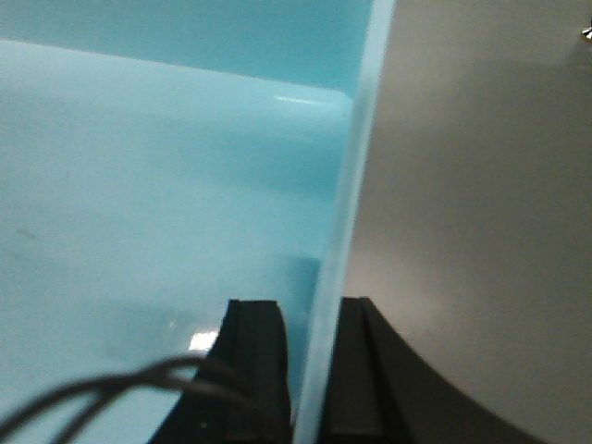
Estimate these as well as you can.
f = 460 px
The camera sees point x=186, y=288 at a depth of 7.8 in.
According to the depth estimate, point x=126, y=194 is 7.9 in from the camera.
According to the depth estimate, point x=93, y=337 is 7.8 in from the camera.
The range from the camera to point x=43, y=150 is 8.0 in.
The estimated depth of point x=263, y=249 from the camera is 7.8 in.
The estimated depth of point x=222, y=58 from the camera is 7.8 in.
